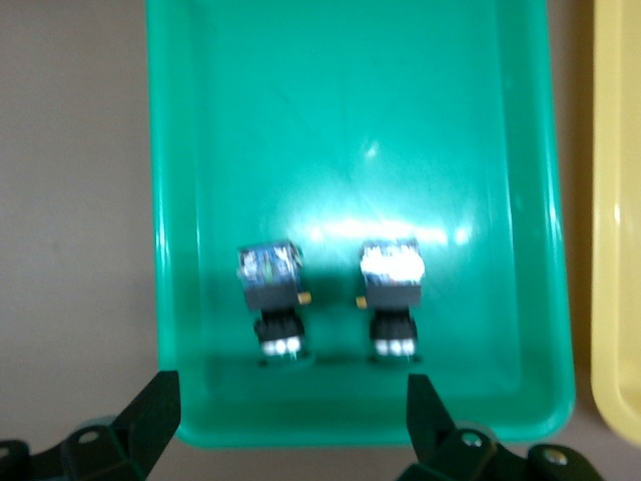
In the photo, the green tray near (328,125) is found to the right of the gripper.
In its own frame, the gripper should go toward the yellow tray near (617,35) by 18.3 cm right and 17.2 cm up.
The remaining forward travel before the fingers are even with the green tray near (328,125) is 11.6 cm.
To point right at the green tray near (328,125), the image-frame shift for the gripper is up.
